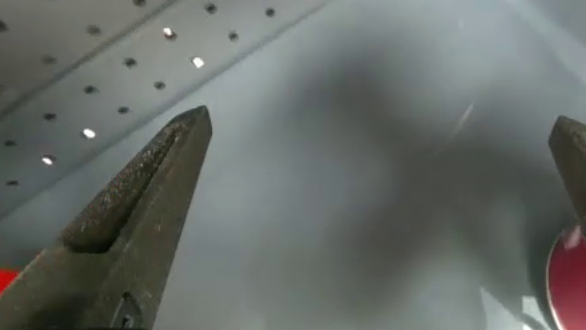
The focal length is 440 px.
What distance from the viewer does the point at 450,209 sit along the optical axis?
18.3cm

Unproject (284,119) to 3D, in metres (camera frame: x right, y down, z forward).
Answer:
(-0.003, -0.023, 0.224)

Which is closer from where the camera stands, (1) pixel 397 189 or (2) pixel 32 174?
(1) pixel 397 189

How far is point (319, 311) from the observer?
185mm

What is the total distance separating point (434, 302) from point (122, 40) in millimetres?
179

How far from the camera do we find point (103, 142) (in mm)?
254

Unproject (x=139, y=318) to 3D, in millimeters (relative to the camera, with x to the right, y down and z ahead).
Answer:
(-29, 29, 88)

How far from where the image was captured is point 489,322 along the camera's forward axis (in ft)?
0.533

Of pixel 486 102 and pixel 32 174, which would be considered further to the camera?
pixel 32 174

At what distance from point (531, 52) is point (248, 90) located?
145 mm

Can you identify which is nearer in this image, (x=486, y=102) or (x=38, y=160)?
(x=486, y=102)

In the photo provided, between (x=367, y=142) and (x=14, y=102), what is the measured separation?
0.531ft

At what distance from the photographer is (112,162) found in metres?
0.254

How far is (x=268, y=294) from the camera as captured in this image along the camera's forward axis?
0.640 ft

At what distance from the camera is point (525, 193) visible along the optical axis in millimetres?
175

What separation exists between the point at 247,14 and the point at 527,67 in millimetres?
142

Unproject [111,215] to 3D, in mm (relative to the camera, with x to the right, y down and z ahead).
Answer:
(-34, 10, 88)

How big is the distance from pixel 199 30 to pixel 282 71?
0.151 ft

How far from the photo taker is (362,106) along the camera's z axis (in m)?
0.213

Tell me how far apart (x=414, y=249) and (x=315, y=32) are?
0.127 meters

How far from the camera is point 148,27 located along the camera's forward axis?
21.0 centimetres
